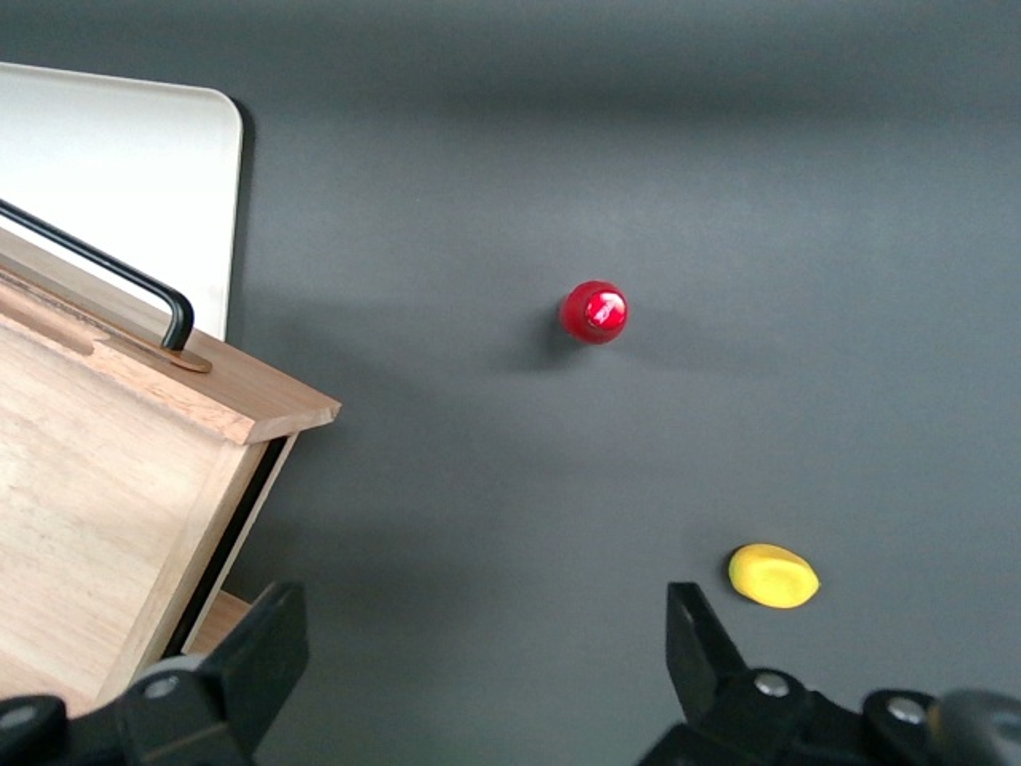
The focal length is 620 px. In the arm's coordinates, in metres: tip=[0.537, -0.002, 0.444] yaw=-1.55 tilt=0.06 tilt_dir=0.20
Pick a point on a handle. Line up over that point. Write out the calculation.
Handle: at (182, 315)
Spot straight below the gripper: (516, 405)
Offset right in the image ~ -0.183 m
Offset up in the image ~ 0.084 m
Image right, in the arm's axes = (cos(yaw), sin(yaw)) = (cos(-1.55), sin(-1.55)) = (0.021, -1.000)
Image up, in the arm's axes = (-sin(yaw), cos(yaw)) = (1.000, 0.021)
Move = offset right * image right + offset up * image up = -0.183 * (0.021, -1.000) + 0.084 * (1.000, 0.021) = (0.080, 0.185) m
New position = tip + move = (0.537, -0.002) + (0.080, 0.185) = (0.617, 0.183) m
Length of the move = sqrt(0.080**2 + 0.185**2) = 0.202 m
Lined up to begin with (within 0.02 m)? 0.202 >= 0.02, so no
